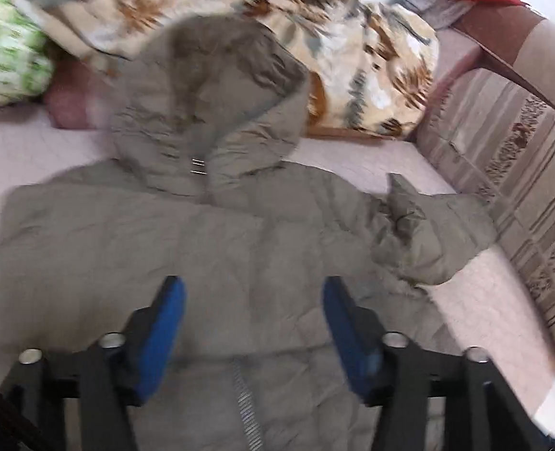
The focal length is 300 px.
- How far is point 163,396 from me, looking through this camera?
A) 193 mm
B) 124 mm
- A)
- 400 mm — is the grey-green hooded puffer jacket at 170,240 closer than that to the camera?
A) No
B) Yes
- B)
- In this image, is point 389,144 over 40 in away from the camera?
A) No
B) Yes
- A)
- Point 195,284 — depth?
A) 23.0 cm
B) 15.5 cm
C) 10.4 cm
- A)
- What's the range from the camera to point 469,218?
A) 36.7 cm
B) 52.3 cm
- B)
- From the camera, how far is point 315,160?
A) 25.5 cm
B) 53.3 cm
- B)
